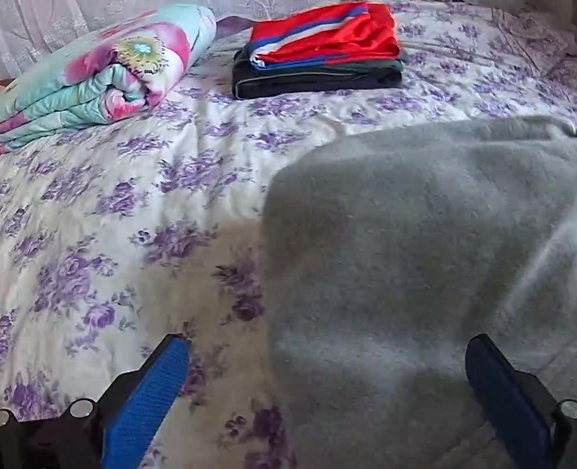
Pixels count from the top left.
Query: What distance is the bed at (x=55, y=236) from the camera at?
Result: 24.2 centimetres.
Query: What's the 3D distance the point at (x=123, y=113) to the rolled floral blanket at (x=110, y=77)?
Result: 6.1 centimetres.
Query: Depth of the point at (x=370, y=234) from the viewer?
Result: 12.4 centimetres.
